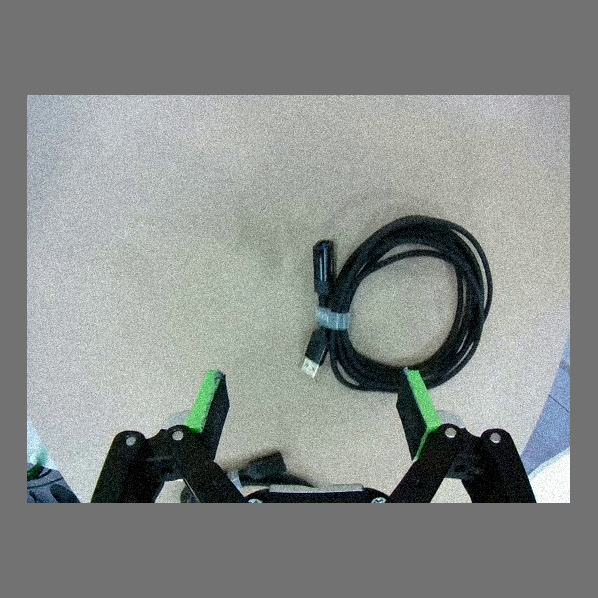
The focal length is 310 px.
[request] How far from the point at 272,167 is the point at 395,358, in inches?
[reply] about 6.4 in
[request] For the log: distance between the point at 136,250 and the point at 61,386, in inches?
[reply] about 5.8 in
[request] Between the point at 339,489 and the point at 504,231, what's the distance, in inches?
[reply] about 9.1 in
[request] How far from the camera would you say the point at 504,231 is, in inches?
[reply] about 8.0 in
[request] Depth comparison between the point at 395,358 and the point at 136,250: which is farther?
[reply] the point at 395,358
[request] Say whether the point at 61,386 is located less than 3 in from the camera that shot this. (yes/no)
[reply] no
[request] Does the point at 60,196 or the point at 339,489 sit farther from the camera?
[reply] the point at 60,196
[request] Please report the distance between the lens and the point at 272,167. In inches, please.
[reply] about 6.9 in
